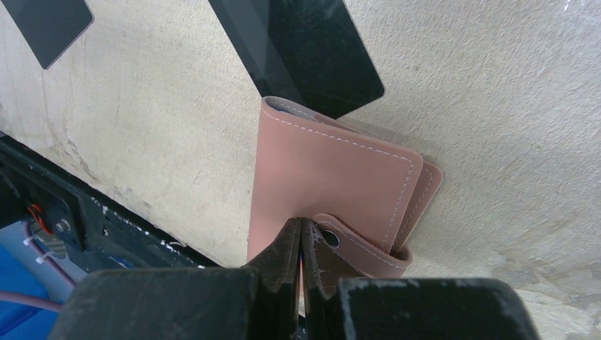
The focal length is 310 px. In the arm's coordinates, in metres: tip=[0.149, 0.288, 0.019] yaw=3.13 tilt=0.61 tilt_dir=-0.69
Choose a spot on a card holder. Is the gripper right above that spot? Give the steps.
Card holder: at (336, 177)
Going straight down, the gripper lands at: (317, 212)
Offset right in the image ≈ 0.016 m
Offset up in the image ≈ 0.029 m
Image right, in the arm's axes = (cos(yaw), sin(yaw)) = (cos(3.13), sin(3.13)) = (-1.000, 0.012)
Image up, in the arm's axes = (-sin(yaw), cos(yaw)) = (-0.012, -1.000)
Move = offset right · image right + offset up · image up = 0.016 · (-1.000, 0.012) + 0.029 · (-0.012, -1.000) = (-0.016, -0.029) m
New position = tip + move = (0.149, 0.288) + (-0.016, -0.029) = (0.133, 0.259) m
Length of the move = √((-0.016)² + (-0.029)²) = 0.033 m
Lined up (within 0.02 m)? 0.033 ≥ 0.02, so no
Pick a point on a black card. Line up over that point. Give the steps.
Black card: at (295, 38)
Going straight down, the gripper lands at: (317, 212)
Offset right in the image ≈ -0.010 m
Offset up in the image ≈ 0.083 m
Image right, in the arm's axes = (cos(yaw), sin(yaw)) = (cos(3.13), sin(3.13)) = (-1.000, 0.012)
Image up, in the arm's axes = (-sin(yaw), cos(yaw)) = (-0.012, -1.000)
Move = offset right · image right + offset up · image up = -0.010 · (-1.000, 0.012) + 0.083 · (-0.012, -1.000) = (0.009, -0.083) m
New position = tip + move = (0.149, 0.288) + (0.009, -0.083) = (0.158, 0.205) m
Length of the move = √(0.009² + (-0.083)²) = 0.083 m
Lined up already (within 0.02 m)? 0.083 ≥ 0.02, so no
